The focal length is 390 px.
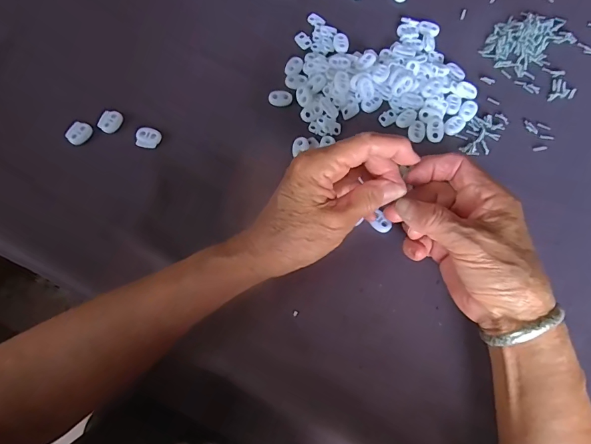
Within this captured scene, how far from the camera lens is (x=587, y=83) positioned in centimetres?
39.2

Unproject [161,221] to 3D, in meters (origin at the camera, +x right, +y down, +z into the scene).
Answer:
(-0.117, 0.000, 0.340)

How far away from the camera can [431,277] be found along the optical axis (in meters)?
0.326

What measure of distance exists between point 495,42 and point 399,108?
140mm

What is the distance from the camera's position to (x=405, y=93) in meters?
0.369

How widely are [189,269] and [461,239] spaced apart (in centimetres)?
18.4

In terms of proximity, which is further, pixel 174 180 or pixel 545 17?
pixel 545 17

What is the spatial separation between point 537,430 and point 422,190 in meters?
0.173

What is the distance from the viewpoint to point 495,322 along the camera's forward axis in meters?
0.264

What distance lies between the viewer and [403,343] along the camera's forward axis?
304mm

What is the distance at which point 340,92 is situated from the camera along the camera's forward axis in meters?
0.370

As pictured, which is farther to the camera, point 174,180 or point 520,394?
point 174,180

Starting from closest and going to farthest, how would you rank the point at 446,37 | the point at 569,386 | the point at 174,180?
the point at 569,386 → the point at 174,180 → the point at 446,37

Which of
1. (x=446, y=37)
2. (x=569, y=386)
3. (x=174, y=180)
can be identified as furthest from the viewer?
(x=446, y=37)

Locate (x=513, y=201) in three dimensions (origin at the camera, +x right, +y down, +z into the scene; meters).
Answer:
(0.152, -0.014, 0.268)

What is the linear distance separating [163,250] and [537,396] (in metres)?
0.300

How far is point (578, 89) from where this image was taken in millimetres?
390

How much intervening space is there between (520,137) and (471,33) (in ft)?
0.420

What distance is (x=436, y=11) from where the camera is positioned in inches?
16.43

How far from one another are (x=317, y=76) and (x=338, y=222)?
183mm

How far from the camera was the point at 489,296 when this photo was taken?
0.252 metres

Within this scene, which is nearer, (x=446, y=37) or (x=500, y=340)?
(x=500, y=340)

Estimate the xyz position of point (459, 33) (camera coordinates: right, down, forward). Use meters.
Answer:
(0.173, -0.199, 0.408)
